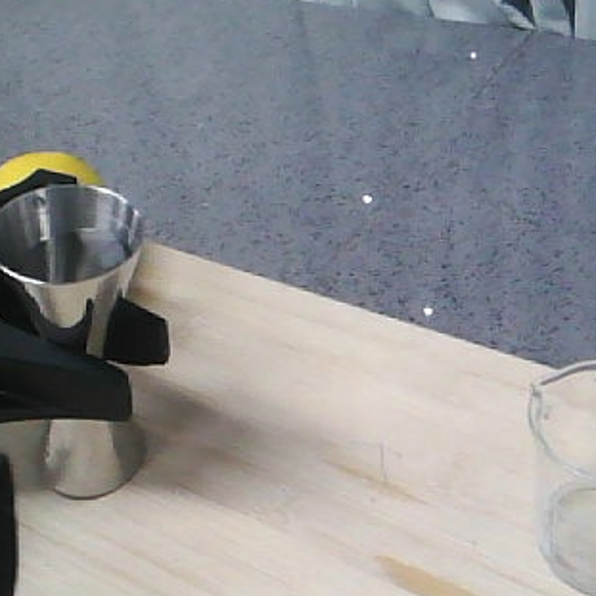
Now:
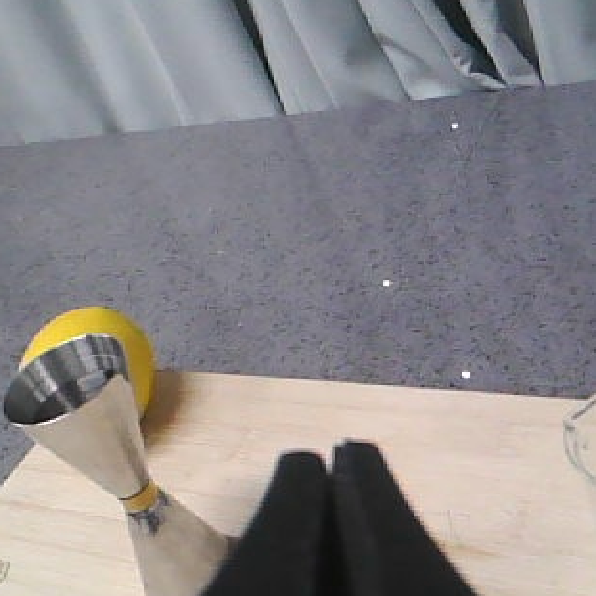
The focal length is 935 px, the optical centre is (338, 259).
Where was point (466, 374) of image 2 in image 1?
[429, 311]
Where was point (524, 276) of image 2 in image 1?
[509, 227]
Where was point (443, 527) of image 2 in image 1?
[373, 461]
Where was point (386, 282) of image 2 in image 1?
[366, 198]
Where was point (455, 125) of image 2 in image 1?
[473, 54]
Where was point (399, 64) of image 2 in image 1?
out of view
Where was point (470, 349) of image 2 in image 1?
[438, 287]
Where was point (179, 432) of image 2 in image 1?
hidden
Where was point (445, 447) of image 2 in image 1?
[393, 380]
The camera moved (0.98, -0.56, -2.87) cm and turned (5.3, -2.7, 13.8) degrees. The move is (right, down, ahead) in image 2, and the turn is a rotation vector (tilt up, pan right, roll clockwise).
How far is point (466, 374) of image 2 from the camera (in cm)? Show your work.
Match in image 1: (429, 311)
Lens distortion: small
Corrected for the turn = (429, 311) rotated by (-5.3, 2.7, -13.8) degrees = (495, 369)
Shift in x = 495 - 466 = 29 px
Pixels from centre = 495 - 338 = 157 px
Depth = (focal length · move right - pixels from centre · move ahead) / shift = (935 · 0.98 - 157 · (-2.87)) / 29 = (916.3 - (-450.59)) / 29 = 1366.89 / 29 = 47.1 cm
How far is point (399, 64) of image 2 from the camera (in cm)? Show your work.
Match in image 1: out of view, so can't triangulate
Depth by eye ≈ 74.5 cm
